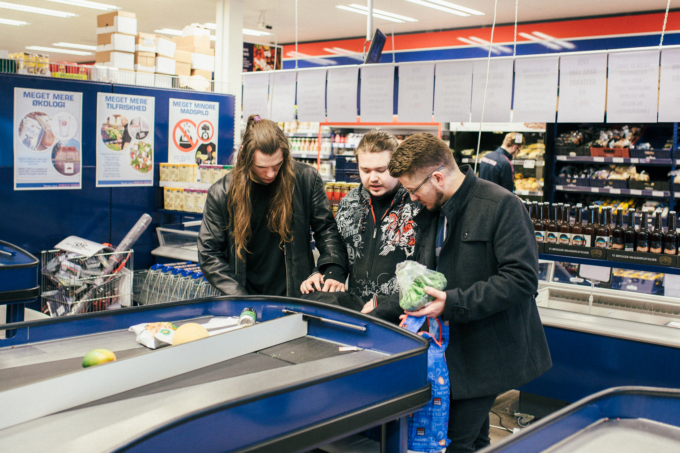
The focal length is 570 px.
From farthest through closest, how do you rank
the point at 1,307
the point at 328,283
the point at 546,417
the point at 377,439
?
the point at 1,307, the point at 328,283, the point at 377,439, the point at 546,417

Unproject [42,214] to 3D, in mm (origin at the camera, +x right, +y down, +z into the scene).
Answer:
(-2418, -100, 4648)

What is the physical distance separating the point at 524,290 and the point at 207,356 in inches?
41.9

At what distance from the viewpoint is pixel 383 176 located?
2383mm

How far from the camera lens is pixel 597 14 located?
9445 millimetres

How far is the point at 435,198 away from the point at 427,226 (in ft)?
0.51

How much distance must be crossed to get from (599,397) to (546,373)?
2141 mm

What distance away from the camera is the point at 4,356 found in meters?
1.83

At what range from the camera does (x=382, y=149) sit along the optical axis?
2.42 meters

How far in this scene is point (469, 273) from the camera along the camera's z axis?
2023 mm

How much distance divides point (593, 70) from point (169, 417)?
11.6 ft

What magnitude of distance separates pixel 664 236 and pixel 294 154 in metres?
7.83

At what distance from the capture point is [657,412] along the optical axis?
1.46 meters

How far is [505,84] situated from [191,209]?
115 inches

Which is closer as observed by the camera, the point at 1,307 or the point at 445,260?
the point at 445,260

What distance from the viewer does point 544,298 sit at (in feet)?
12.0

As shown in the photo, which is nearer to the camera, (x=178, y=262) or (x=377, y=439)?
(x=377, y=439)

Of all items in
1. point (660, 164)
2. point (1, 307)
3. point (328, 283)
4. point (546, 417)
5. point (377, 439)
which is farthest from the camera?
point (660, 164)

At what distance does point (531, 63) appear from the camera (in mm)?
3994

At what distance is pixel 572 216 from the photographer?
3.83 meters

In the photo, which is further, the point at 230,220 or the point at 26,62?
the point at 26,62

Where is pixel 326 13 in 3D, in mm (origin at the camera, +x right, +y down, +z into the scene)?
(-250, -3873, 10383)

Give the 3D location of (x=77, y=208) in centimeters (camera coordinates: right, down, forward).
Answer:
(-224, -16, 488)
